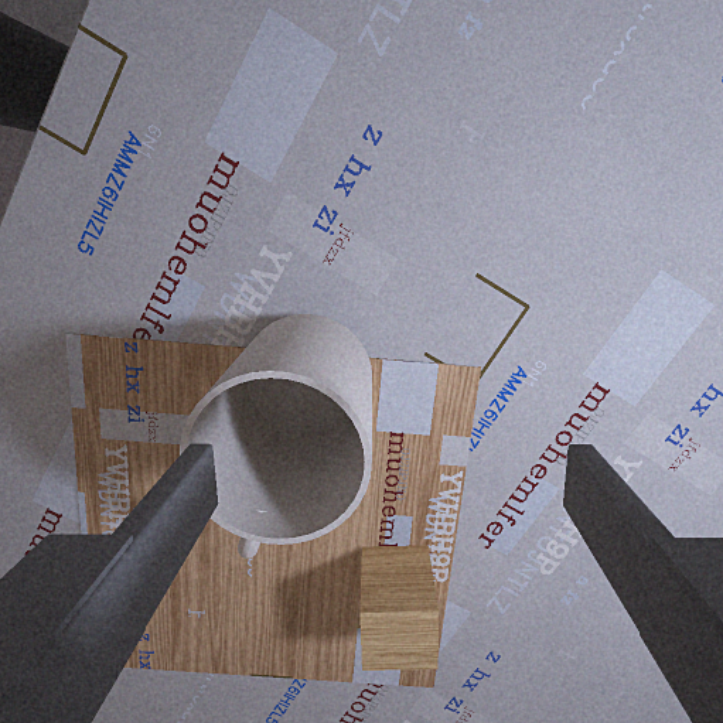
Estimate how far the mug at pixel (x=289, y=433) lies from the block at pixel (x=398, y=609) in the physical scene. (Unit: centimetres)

About 12.1 cm, straight-line.

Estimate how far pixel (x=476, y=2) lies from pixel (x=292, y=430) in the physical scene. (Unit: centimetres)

About 25.9 cm, straight-line.

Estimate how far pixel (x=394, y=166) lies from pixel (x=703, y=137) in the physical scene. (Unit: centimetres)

About 17.1 cm, straight-line.

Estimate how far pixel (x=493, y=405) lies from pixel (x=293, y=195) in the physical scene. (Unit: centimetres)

About 17.5 cm, straight-line.

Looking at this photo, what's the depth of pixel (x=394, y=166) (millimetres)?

Approximately 290 mm.

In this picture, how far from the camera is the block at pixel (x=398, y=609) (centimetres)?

Around 30.4 cm.

